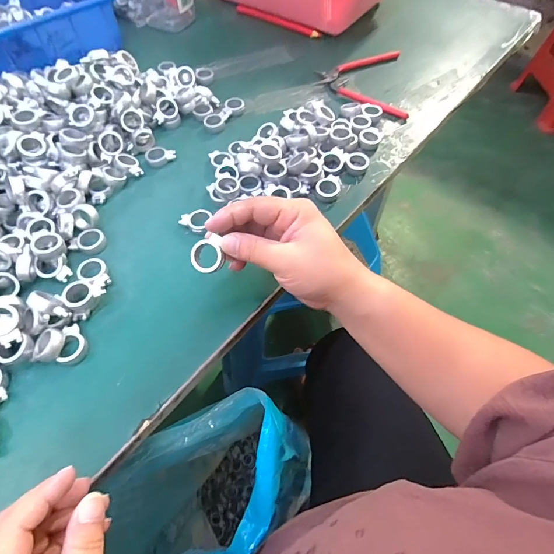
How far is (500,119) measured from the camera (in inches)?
56.45

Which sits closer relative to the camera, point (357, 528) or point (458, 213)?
point (357, 528)

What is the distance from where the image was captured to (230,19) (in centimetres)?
61.5

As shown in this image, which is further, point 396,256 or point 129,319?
point 396,256

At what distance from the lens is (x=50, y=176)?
1.218ft

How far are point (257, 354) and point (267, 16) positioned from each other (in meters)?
0.648

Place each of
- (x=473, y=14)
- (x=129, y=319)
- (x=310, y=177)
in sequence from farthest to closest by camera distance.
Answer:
(x=473, y=14) → (x=310, y=177) → (x=129, y=319)

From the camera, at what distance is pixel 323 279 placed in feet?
0.850

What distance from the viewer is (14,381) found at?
288 millimetres

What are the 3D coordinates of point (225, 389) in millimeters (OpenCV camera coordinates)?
(-141, 308, 986)

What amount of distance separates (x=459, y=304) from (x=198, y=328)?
1101 millimetres

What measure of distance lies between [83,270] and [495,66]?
0.621 m

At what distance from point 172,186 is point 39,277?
0.160 m

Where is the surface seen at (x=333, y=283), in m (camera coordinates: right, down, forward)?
(0.041, 0.004, 0.260)

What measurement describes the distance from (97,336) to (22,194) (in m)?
0.170

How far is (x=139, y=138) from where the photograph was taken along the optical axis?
43.0cm

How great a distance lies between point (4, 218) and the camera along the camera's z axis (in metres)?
0.365

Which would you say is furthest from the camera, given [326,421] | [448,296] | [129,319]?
[448,296]

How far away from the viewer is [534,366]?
0.940 feet

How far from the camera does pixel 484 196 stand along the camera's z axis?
1357mm

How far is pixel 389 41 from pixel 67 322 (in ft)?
2.002

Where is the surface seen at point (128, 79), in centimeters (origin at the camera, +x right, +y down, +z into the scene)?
(-18.1, -24.1, 43.9)

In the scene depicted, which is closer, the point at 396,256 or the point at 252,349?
the point at 252,349
